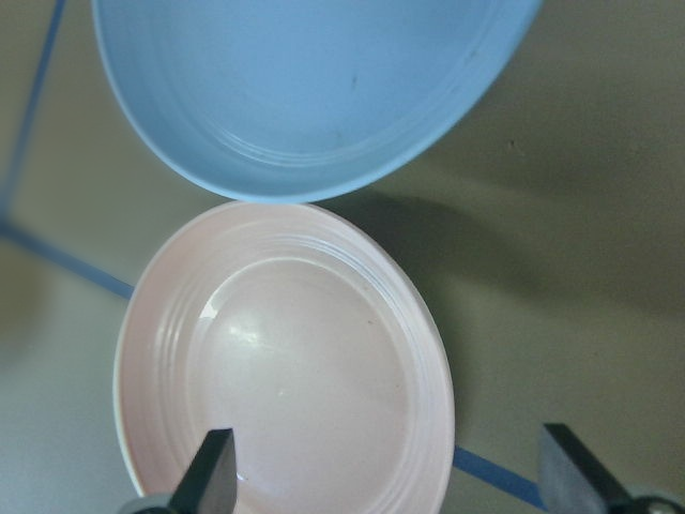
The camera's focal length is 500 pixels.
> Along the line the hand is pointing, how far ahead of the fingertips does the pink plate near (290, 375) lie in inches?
Around 5.1 in forward.
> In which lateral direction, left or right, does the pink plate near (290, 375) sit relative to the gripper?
Left, judging by the image.
